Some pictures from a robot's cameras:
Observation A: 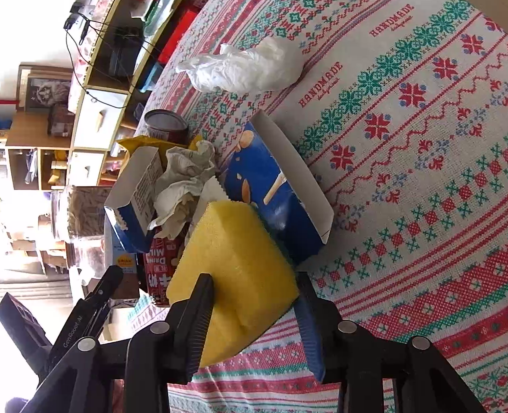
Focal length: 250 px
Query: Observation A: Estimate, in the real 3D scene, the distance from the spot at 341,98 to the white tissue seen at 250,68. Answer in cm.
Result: about 6.1 cm
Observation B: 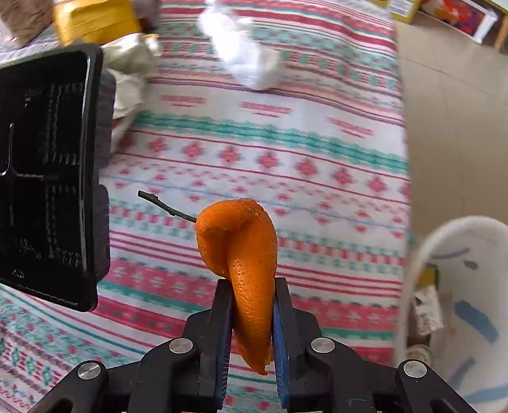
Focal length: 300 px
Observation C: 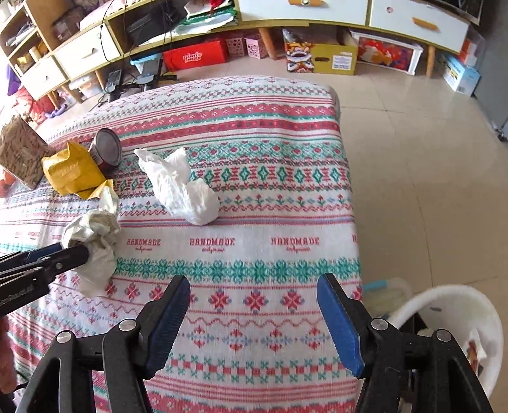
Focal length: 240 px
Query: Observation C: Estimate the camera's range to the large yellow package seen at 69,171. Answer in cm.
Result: about 20.8 cm
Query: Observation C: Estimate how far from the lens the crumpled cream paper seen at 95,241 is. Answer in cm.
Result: about 18.3 cm
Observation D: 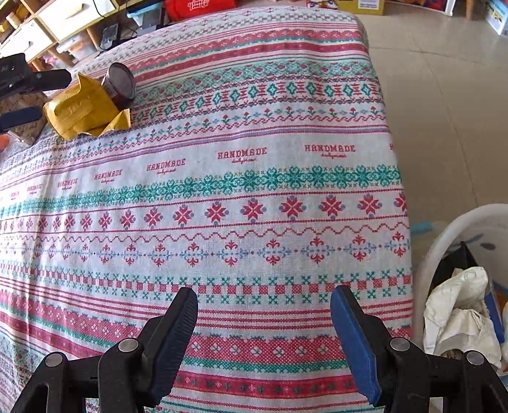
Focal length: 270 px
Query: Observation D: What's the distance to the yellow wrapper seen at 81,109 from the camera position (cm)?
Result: about 23.9 cm
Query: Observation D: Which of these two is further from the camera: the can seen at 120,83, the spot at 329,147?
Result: the can seen at 120,83
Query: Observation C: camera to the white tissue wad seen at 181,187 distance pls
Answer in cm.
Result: about 17.9 cm
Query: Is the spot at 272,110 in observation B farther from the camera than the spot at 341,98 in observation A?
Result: yes
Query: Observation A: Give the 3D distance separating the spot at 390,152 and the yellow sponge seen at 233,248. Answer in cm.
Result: about 9.5 cm
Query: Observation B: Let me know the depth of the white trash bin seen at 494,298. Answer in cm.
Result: about 25.3 cm
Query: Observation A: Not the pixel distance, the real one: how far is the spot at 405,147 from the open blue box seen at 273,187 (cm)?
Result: about 7.7 cm
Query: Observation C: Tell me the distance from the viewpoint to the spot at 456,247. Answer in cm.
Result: about 45.8 cm
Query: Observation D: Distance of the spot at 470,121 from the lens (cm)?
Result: about 51.2 cm
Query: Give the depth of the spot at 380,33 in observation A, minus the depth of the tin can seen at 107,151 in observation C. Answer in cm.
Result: -12.2 cm
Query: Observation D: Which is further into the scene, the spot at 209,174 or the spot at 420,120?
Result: the spot at 420,120
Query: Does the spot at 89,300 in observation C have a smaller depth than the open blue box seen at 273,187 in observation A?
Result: no
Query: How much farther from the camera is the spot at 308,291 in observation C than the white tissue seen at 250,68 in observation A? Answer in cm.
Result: 3.0 cm
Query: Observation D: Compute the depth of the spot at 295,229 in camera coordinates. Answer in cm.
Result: about 18.6 cm
